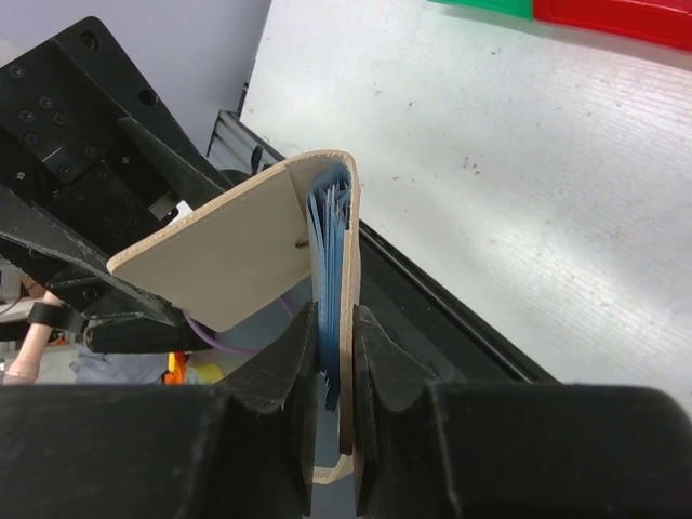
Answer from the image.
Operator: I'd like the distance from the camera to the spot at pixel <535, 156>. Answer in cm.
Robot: Estimated at 36.1 centimetres.
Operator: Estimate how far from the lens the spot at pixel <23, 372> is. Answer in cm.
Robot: Depth: 73.9 centimetres.
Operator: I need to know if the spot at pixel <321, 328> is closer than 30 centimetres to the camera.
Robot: Yes.
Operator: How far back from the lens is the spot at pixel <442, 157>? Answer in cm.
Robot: 42.9 centimetres from the camera.
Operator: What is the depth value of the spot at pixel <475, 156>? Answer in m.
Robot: Its depth is about 0.402 metres.
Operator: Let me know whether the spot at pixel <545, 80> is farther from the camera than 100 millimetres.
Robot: Yes.
